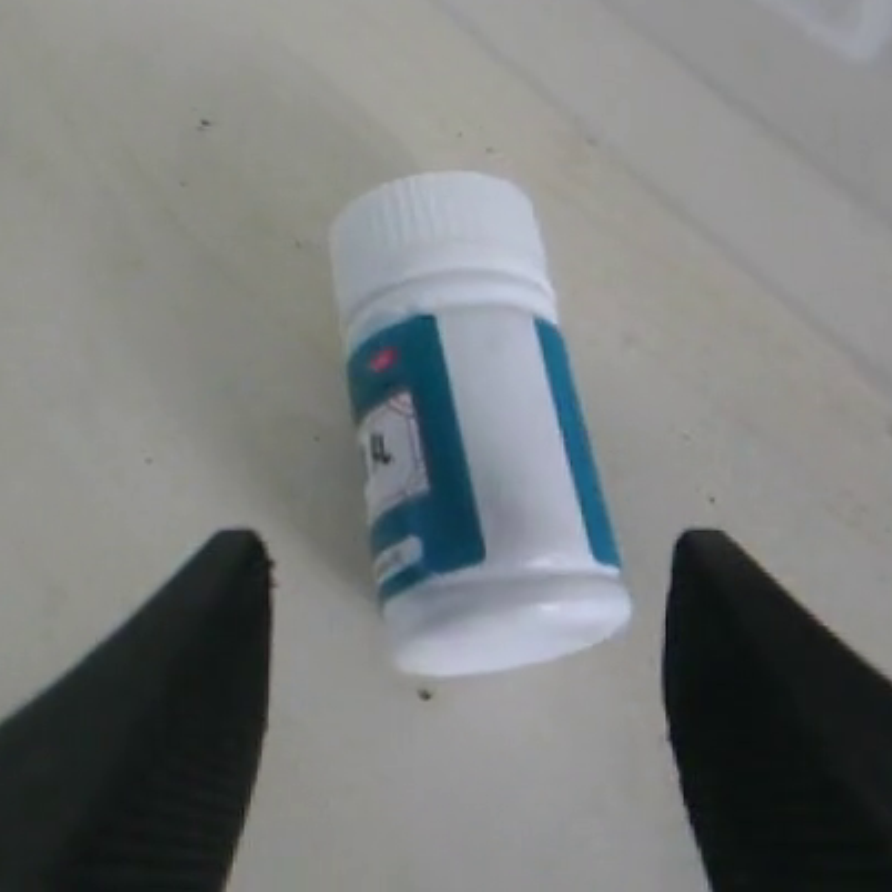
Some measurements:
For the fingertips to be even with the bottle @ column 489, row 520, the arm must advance 27 millimeters.
